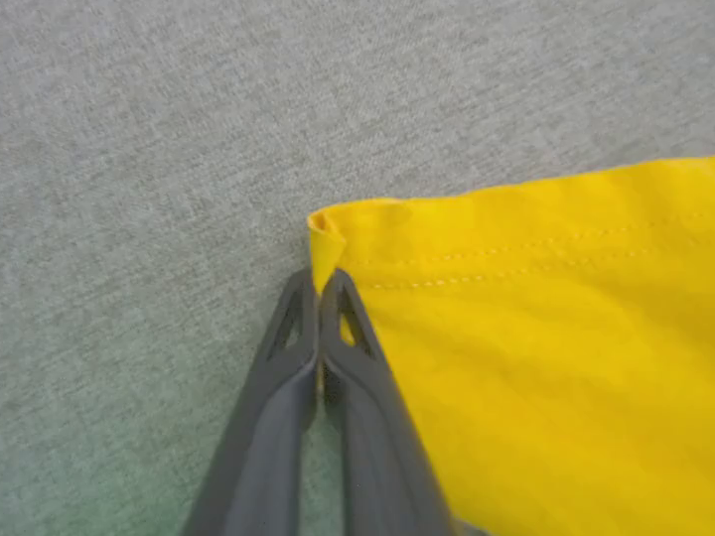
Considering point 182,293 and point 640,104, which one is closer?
point 182,293

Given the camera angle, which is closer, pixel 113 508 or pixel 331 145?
pixel 113 508

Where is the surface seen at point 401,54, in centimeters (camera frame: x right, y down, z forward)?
(1.0, -4.9, 10.9)

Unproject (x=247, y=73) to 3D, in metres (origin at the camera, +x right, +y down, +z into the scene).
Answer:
(-0.024, -0.044, 0.104)

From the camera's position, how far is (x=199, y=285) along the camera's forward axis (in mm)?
91

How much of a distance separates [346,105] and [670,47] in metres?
0.08

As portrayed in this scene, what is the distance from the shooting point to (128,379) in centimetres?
8.6

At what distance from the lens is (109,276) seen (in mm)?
90

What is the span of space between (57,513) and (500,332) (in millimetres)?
90

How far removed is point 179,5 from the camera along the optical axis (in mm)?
108

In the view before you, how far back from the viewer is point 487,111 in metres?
0.11

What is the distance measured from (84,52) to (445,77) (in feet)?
0.27

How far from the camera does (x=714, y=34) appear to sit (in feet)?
0.40

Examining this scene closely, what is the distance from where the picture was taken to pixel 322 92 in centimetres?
10.5

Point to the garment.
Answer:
[663, 357]

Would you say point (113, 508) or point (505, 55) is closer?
point (113, 508)

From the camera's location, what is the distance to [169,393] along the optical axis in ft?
0.28

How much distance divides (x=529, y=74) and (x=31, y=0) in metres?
0.12
